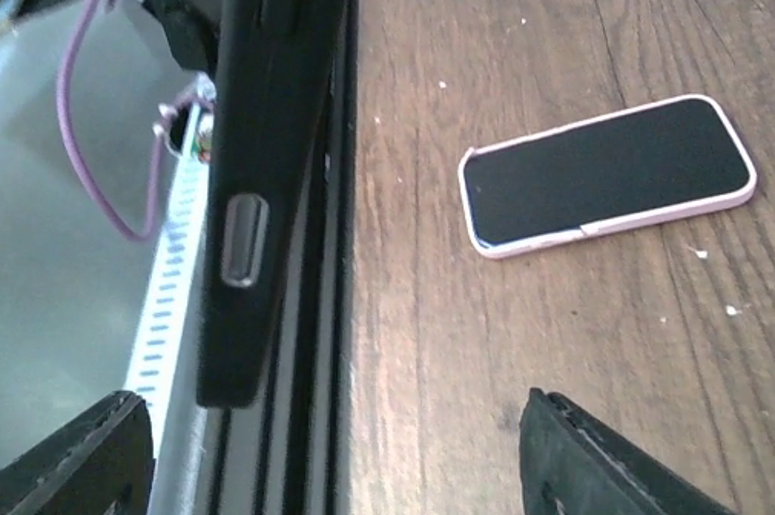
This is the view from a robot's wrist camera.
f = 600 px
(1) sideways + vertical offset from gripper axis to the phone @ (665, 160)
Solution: Right by 18.5 cm / down by 4.3 cm
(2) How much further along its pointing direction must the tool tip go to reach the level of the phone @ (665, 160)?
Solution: 24.5 cm
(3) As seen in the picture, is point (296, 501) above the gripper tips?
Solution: No
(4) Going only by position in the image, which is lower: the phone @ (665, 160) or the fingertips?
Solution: The fingertips
